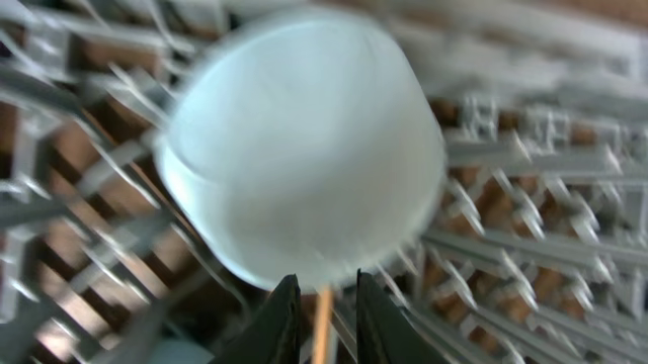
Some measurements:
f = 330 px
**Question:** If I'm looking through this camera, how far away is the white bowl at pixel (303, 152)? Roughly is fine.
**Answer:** About 5 inches.

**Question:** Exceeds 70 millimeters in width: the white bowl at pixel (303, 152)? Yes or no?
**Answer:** Yes

